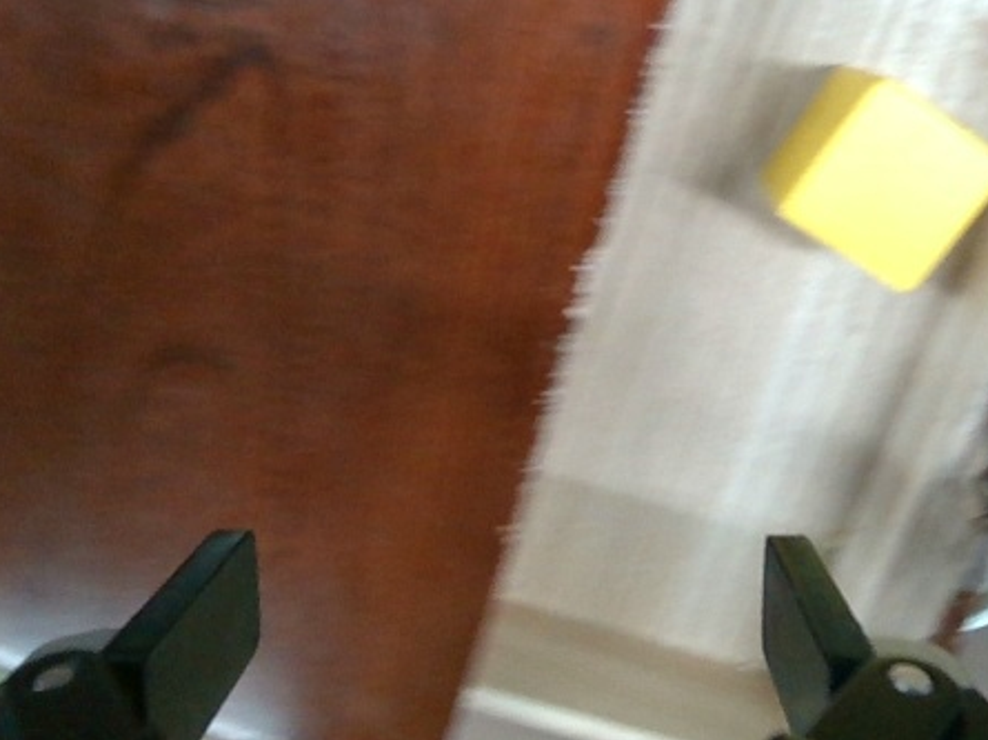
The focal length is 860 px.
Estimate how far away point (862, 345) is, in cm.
32.1
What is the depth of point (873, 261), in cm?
26.2
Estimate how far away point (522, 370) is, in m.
0.24
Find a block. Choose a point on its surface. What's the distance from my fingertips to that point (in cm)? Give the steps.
Where the fingertips would meet: at (510, 579), depth: about 16.4 cm
Block: at (889, 178), depth: about 25.4 cm
Forward = object depth - fingertip depth = 25.4 - 16.4 = 9.0 cm
Right of the fingertips: about 10.6 cm
Down from the fingertips: about -8.4 cm
Total distance = sqrt(forward^2 + right^2 + down^2) = sqrt(9.0^2 + 10.6^2 + (-8.4)^2) = 16.2 cm
